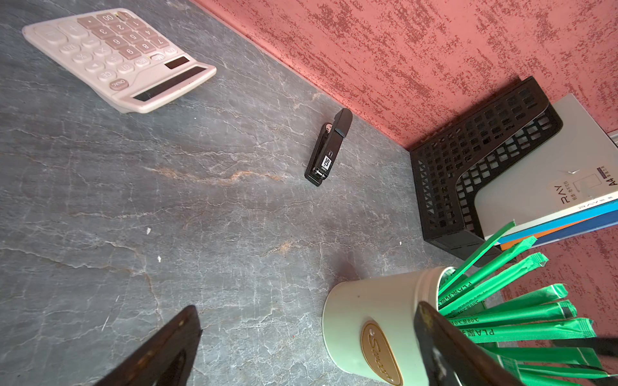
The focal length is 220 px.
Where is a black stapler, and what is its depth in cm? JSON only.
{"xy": [333, 132], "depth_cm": 37.9}
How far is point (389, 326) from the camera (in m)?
0.21
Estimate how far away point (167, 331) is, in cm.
7.8
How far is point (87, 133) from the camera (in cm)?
22.0
